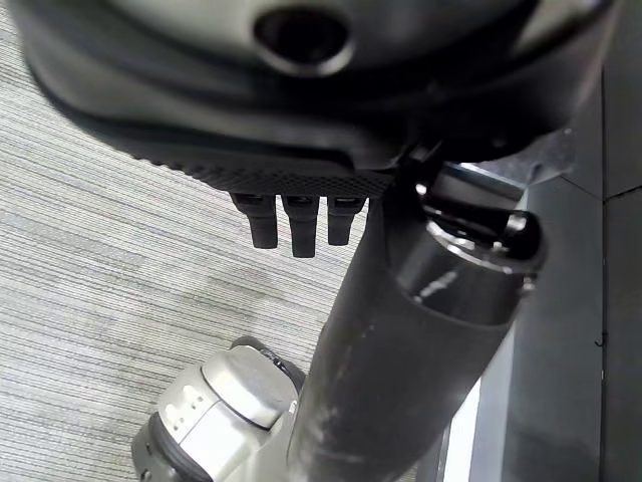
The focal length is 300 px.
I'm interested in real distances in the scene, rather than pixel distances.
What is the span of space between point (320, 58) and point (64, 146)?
2.201 feet

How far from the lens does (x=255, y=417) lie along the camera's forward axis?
0.689 feet

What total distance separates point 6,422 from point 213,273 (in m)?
0.35

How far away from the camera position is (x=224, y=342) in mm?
549

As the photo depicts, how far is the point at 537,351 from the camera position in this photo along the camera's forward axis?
1.848 feet

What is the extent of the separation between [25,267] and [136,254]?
15.1 cm

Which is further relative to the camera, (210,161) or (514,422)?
(514,422)

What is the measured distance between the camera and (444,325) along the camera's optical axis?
65 millimetres

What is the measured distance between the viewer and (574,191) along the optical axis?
67.1 centimetres

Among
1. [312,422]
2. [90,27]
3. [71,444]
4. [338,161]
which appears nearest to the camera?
[90,27]

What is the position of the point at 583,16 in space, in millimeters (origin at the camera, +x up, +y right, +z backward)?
(30, 31, -38)

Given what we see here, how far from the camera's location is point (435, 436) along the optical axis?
3.35 inches

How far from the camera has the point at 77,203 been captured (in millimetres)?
511

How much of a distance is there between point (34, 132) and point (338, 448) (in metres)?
0.70

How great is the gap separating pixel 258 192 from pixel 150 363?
54.8 cm

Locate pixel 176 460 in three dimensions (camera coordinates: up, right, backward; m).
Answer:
(-0.129, -0.099, -0.191)

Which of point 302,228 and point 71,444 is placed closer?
point 302,228

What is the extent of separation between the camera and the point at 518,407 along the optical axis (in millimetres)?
529

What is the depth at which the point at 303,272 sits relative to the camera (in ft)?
2.02

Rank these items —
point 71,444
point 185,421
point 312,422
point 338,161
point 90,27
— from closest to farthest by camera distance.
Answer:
1. point 90,27
2. point 338,161
3. point 312,422
4. point 185,421
5. point 71,444

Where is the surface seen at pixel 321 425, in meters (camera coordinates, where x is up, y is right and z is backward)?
(-0.054, -0.005, -0.097)

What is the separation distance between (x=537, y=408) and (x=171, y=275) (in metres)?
0.68

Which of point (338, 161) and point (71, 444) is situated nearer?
point (338, 161)
